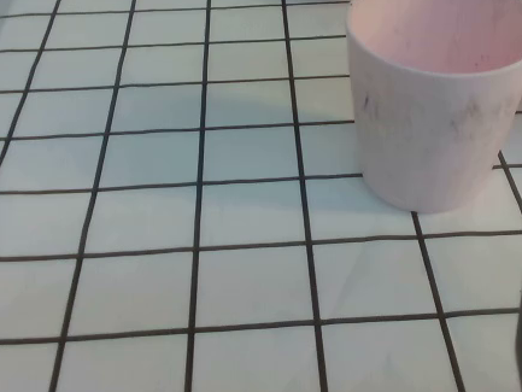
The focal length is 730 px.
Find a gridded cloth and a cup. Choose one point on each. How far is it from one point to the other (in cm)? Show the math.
Gridded cloth: pixel (148, 221), depth ~ 32.6 cm
Cup: pixel (444, 46), depth ~ 33.8 cm
Offset in the image plane ~ 15.5 cm
Depth offset = 33.8 - 32.6 = 1.2 cm
Distance = sqrt(offset in the image plane**2 + depth offset**2) = sqrt(15.5**2 + 1.2**2) = 15.5 cm
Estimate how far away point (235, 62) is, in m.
0.421
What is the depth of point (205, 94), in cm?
39.7
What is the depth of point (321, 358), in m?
0.272
